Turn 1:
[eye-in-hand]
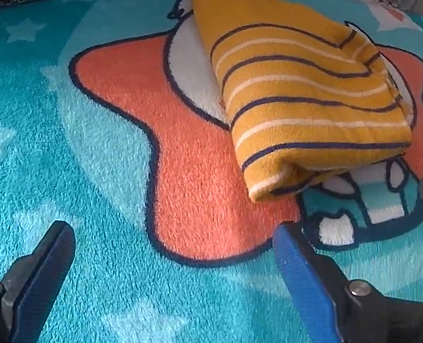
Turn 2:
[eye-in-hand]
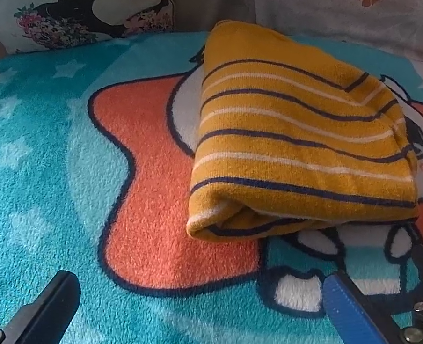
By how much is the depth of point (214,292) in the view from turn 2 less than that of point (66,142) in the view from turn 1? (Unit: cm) 5.9 centimeters.
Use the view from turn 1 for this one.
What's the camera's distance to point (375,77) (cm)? Around 27.9 centimeters.
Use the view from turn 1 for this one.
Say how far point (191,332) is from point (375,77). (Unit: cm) Around 29.0 centimeters.
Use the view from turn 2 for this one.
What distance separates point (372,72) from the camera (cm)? Around 37.2 centimeters.
